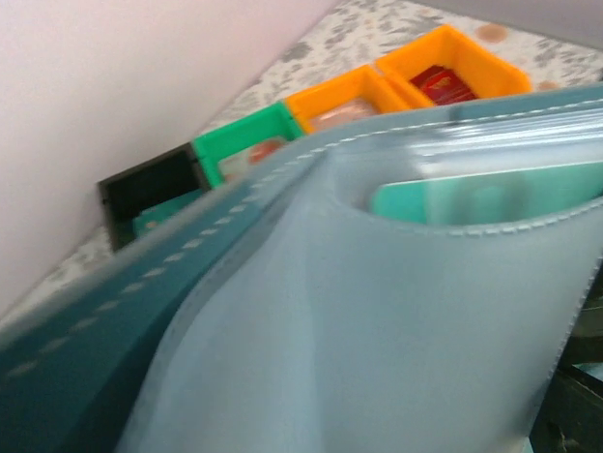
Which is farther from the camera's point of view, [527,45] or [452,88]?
[527,45]

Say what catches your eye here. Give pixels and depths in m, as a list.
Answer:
- black bin (149, 184): 0.514 m
- green bin (242, 151): 0.534 m
- red card (445, 82): 0.551 m
- teal card (506, 195): 0.071 m

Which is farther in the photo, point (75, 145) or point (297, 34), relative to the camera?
point (297, 34)

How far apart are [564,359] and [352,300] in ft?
0.159

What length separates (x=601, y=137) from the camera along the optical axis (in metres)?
0.067

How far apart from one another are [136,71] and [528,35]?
562 mm

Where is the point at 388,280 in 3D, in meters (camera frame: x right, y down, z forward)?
(0.015, 0.009, 0.069)

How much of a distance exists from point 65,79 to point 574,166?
500 mm

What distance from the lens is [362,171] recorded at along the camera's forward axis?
69 millimetres

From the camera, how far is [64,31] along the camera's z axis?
424mm

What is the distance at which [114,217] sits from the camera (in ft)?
1.555

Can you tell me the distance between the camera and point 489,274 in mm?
69

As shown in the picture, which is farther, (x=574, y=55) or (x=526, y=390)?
(x=574, y=55)

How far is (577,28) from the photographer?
62.3 centimetres

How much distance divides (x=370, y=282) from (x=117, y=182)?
19.17 inches

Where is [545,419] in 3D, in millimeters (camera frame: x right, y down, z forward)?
(50, 39, 83)

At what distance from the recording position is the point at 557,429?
79 mm

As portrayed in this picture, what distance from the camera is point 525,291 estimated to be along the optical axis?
0.072 m
